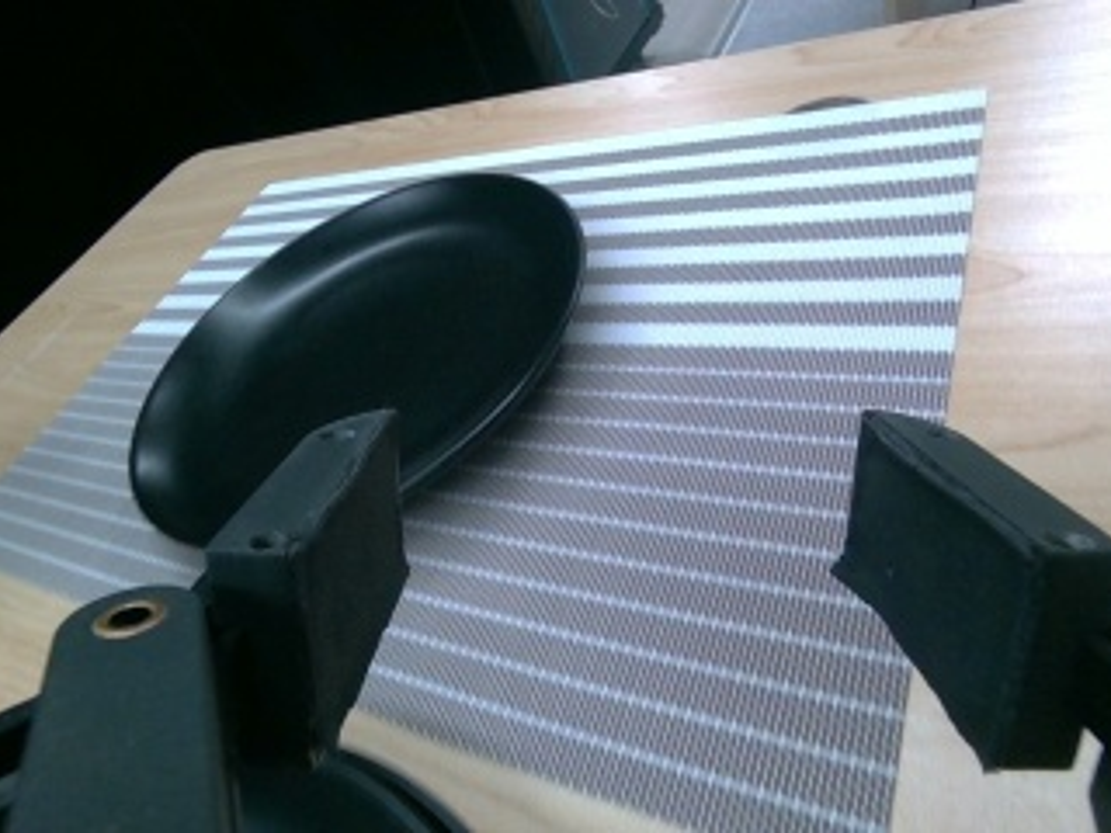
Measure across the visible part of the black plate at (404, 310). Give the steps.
Physical size ~ 20.3 cm
Edge pixels: (144, 506), (574, 219)
Apparent size = sqrt((574 - 144)**2 + (506 - 219)**2) = 517 px
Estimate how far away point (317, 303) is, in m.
0.377
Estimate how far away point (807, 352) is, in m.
0.253
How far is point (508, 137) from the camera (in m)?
0.444
